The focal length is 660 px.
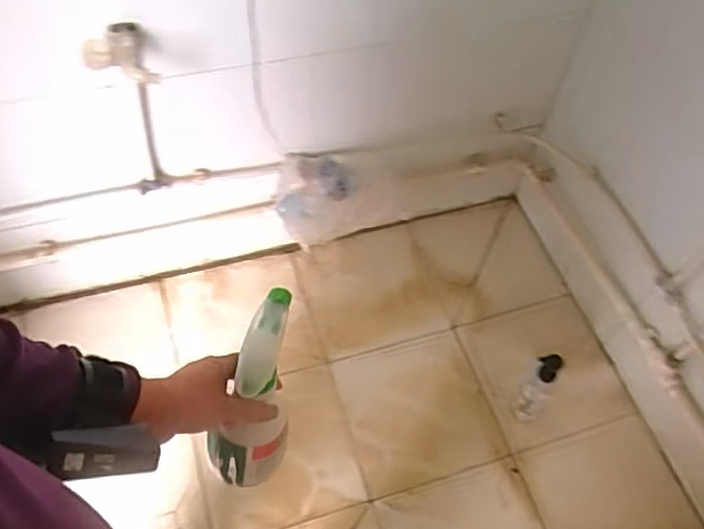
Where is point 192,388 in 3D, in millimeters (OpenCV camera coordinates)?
(-129, 100, 531)

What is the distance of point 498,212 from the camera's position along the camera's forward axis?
1.676 metres

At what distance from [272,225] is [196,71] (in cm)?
43.0

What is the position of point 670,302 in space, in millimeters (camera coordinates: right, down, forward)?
(585, 70, 1210)

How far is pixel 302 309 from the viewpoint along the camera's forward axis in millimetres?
1494

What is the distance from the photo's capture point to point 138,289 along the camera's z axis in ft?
4.963

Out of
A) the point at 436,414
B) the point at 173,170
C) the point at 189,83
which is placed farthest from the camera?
the point at 436,414

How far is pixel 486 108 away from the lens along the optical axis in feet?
4.724

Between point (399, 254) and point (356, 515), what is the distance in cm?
61.0

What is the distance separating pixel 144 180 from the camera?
1.248m

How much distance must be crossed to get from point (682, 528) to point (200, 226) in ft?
3.788

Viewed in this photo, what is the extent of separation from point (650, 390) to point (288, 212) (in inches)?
31.74

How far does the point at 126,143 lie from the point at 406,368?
29.30 inches

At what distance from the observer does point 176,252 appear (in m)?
1.459

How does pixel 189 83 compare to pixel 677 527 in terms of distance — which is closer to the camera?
pixel 189 83

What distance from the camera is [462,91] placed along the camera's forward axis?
1407 millimetres

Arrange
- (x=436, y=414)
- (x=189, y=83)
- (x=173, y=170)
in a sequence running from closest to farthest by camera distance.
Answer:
1. (x=189, y=83)
2. (x=173, y=170)
3. (x=436, y=414)

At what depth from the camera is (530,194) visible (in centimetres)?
156.9

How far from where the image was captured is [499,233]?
1626 mm

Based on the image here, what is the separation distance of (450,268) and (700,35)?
696 mm

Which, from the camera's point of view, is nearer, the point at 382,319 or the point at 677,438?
the point at 677,438

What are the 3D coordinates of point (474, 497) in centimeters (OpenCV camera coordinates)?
(24.1, 45.7, 129.4)
